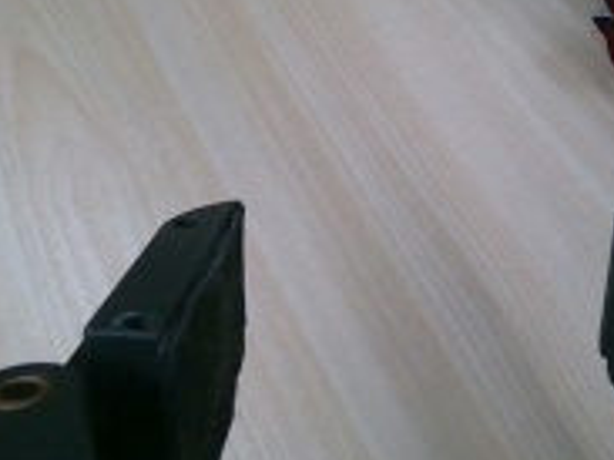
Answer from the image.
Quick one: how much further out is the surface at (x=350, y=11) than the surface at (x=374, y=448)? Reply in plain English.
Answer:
The gap is 41 millimeters.
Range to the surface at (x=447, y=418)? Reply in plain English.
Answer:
Around 172 millimeters.
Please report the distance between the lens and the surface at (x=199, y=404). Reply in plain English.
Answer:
The depth is 83 millimeters.
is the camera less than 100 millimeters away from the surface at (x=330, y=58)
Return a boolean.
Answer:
False
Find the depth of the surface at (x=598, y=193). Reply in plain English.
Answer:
Around 182 millimeters.
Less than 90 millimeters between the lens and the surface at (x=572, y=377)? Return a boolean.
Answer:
False
